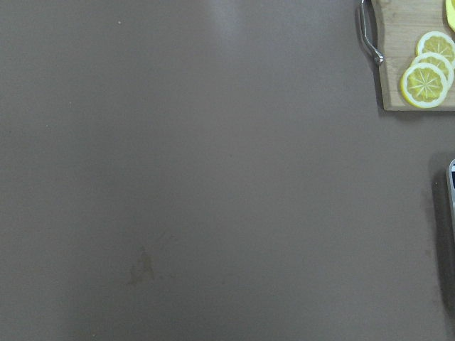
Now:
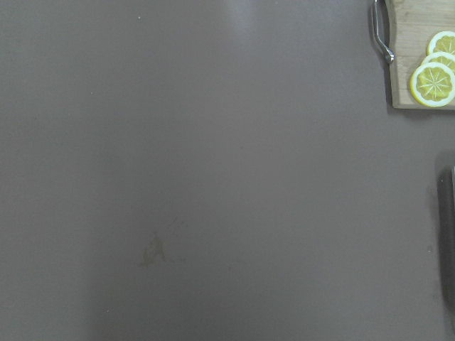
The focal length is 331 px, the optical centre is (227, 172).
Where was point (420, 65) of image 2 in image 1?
[410, 65]
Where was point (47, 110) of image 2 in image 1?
[23, 121]
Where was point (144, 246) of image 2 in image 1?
[131, 263]
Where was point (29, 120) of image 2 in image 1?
[3, 133]
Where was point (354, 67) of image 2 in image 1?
[343, 70]
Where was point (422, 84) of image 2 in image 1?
[413, 86]
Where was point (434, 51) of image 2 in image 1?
[422, 52]
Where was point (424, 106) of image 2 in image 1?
[415, 108]
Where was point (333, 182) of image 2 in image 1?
[327, 188]
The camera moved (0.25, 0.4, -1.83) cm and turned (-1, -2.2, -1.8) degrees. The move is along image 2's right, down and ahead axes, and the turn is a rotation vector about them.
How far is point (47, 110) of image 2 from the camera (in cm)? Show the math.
Match in image 1: (23, 121)
Lens distortion: small
Without the rotation = (23, 121) rotated by (1, 2.2, 1.8) degrees = (41, 110)
Shift in x = 41 − 47 = -6 px, too small to triangulate
Depth ≈ 40.0 cm
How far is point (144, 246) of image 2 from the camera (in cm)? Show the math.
Match in image 1: (131, 263)
Lens distortion: small
Without the rotation = (131, 263) rotated by (1, 2.2, 1.8) degrees = (142, 253)
Shift in y = 253 − 246 = 7 px, too small to triangulate
Depth ≈ 38.7 cm
